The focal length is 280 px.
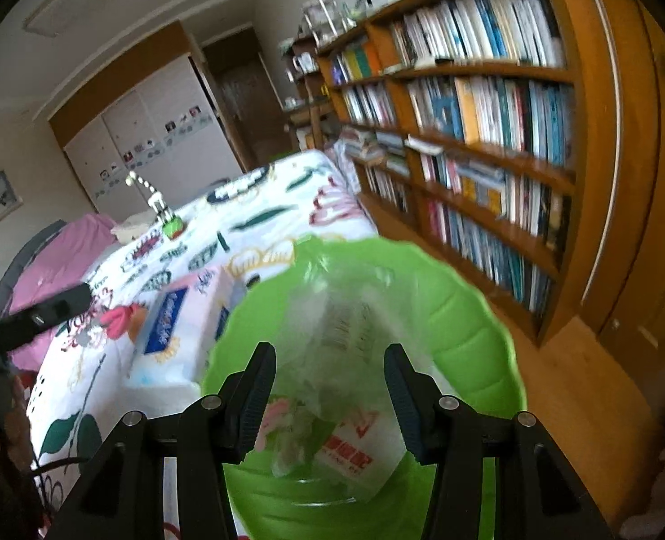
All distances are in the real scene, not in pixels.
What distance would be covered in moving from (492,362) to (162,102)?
4.023 metres

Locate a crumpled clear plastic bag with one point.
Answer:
[341,328]

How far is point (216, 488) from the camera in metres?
0.042

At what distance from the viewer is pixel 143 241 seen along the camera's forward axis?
562 mm

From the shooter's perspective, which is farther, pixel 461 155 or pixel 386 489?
pixel 461 155

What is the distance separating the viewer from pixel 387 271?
7.42 inches

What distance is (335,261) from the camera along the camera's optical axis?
20.5cm

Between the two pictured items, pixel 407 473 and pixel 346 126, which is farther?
pixel 346 126

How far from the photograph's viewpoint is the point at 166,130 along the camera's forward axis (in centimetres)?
281.7

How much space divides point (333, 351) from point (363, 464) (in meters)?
0.059

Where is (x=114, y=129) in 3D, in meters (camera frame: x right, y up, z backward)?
(-2.920, 1.931, -2.504)

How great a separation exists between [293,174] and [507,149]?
60.3 centimetres

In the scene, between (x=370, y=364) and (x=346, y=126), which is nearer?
(x=370, y=364)

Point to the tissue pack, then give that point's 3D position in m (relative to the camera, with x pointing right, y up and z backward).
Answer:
(179, 328), at (-0.119, -0.045, -0.189)

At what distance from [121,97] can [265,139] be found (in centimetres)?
256.2

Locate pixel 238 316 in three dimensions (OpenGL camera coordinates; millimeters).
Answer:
(-68, -33, -190)

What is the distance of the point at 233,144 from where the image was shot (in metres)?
3.254

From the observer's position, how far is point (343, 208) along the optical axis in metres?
0.338

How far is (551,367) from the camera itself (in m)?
0.655
